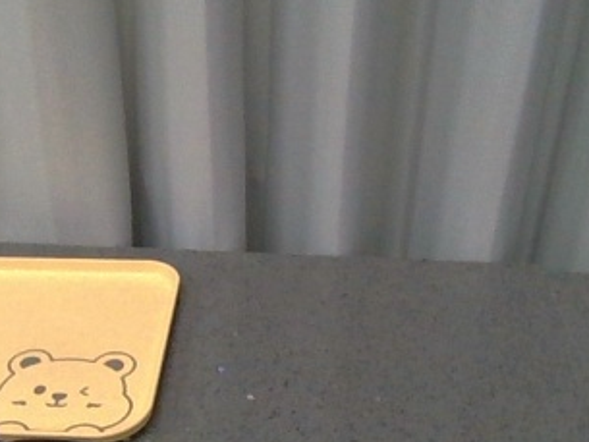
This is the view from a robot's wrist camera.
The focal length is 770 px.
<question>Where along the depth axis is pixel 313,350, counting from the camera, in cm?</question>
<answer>59.2 cm</answer>
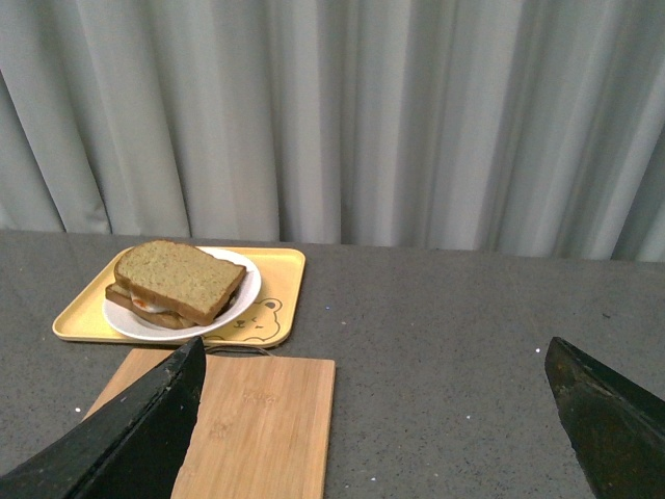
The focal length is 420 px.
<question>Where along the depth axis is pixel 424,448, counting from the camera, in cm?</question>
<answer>38.6 cm</answer>
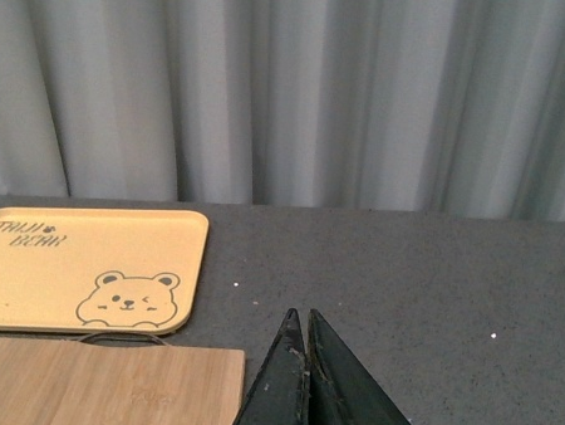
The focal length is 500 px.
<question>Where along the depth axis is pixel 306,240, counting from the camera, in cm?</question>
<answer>64.3 cm</answer>
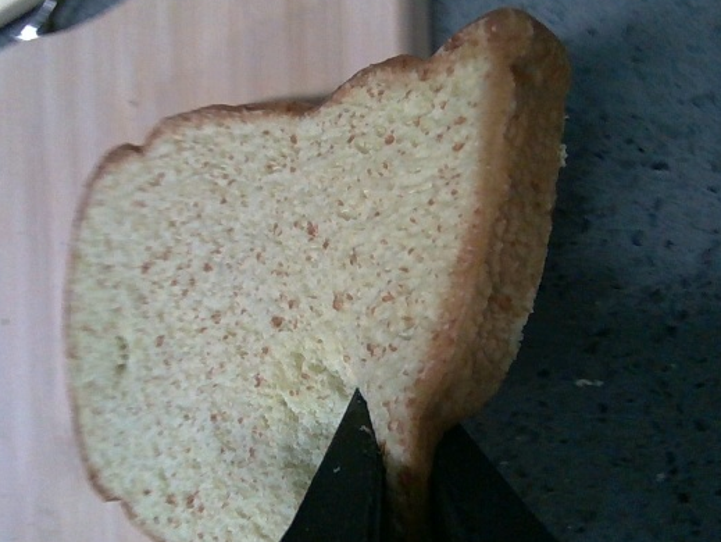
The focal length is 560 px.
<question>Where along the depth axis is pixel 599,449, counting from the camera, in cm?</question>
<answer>11.7 cm</answer>
